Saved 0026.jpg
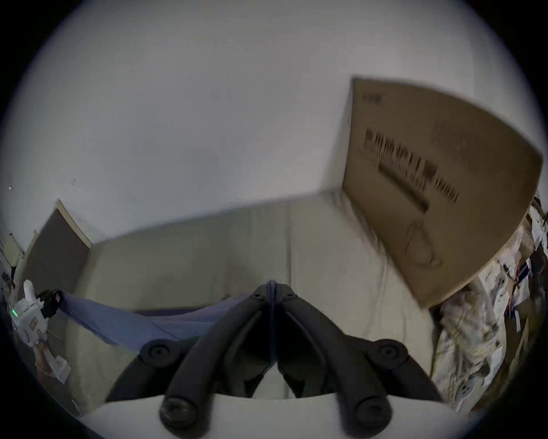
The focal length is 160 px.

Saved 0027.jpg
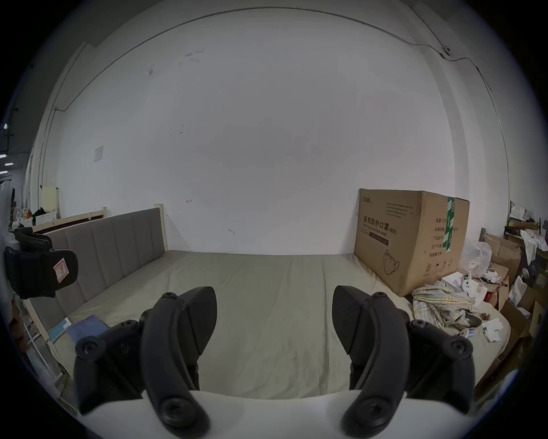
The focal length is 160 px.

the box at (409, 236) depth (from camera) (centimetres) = 56.0
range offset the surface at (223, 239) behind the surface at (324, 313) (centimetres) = 61.4
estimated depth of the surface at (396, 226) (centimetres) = 66.0
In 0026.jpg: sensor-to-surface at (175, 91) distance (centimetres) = 32.0
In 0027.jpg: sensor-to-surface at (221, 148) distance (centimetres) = 103.1
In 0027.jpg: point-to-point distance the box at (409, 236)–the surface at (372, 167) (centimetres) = 68.1
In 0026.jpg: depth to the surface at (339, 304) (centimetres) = 33.5
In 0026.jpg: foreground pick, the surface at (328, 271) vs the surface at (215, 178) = surface at (328, 271)
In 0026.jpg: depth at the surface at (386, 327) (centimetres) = 26.9
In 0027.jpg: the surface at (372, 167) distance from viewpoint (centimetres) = 103.5
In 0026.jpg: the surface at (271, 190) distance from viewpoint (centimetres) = 65.0
